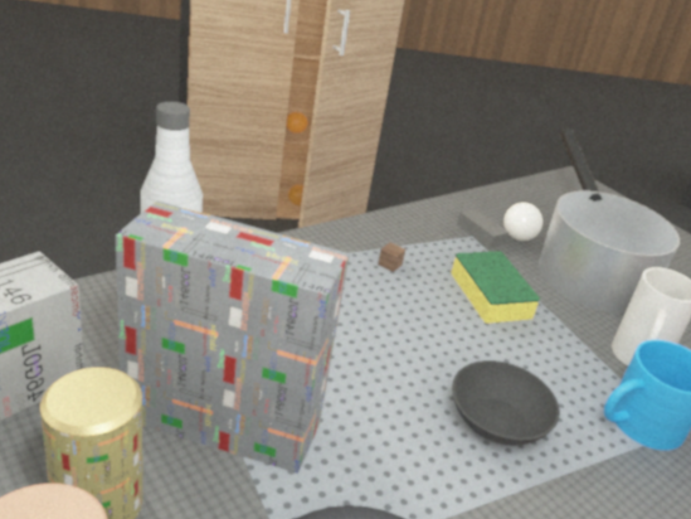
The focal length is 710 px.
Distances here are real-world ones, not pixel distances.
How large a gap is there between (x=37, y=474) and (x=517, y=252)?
0.68 m

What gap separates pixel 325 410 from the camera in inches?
27.65

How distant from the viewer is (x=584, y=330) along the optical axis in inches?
34.50

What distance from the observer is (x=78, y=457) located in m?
0.50

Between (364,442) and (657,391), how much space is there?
29.7cm

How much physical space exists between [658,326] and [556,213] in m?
0.23

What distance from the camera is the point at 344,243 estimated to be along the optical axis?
0.97 m

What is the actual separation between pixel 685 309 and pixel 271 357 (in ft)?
1.59

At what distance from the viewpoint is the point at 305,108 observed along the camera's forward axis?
7.252 ft

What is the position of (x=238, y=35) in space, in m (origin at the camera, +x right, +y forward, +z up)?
(-0.280, 1.879, 0.589)

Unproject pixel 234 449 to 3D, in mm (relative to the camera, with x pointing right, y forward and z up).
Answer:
(-98, 638, -168)

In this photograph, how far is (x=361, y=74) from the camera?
1.91 m

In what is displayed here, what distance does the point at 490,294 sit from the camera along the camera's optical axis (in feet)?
2.80

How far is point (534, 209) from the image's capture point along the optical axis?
1018 mm

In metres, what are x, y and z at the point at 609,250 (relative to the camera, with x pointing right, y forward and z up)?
(0.335, 0.872, 0.012)

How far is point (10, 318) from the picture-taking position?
59.8cm
